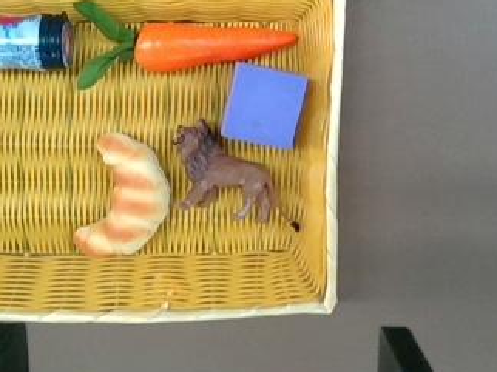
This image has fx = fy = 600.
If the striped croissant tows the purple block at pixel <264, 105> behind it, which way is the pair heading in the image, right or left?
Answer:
Left.
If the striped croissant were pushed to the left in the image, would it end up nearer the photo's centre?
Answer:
No.
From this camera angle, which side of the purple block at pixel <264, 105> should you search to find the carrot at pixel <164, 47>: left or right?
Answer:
Left.
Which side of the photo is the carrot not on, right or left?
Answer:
Right.
